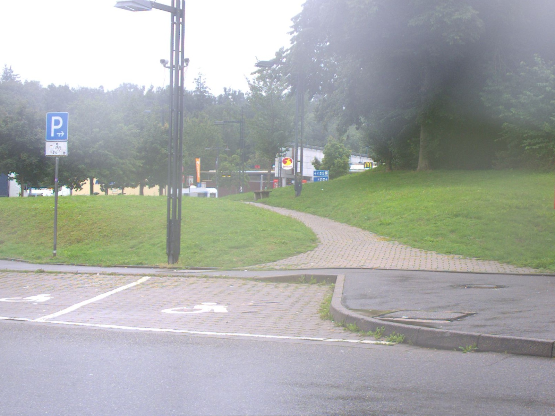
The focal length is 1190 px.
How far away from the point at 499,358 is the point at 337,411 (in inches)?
119

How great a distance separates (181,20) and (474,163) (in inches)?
1125

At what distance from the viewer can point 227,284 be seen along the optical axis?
19.3 m

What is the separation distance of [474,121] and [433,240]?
76.6 ft

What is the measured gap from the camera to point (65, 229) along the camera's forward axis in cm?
2910

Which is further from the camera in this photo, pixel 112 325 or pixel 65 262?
pixel 65 262

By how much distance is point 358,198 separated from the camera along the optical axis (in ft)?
129

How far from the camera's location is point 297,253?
23833 millimetres

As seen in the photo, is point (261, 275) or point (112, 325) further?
point (261, 275)

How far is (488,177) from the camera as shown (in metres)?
41.1

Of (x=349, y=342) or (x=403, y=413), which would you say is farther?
(x=349, y=342)

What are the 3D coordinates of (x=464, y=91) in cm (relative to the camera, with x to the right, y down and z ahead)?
(718, -445, 4569)

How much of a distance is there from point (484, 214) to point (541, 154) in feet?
43.2

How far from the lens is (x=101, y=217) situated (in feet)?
95.7

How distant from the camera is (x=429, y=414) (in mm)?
8263

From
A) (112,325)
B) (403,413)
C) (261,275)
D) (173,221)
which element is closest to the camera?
(403,413)

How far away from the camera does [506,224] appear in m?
28.0

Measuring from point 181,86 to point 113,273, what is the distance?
4.05 meters

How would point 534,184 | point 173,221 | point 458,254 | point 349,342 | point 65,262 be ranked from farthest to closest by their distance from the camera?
point 534,184
point 173,221
point 65,262
point 458,254
point 349,342

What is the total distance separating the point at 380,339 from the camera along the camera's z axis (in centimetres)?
1235

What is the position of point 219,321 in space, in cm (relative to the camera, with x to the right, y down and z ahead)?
(-71, 138, 1453)

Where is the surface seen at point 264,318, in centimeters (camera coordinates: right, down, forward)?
(-16, 137, 1483)

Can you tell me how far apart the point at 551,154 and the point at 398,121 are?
33.2ft
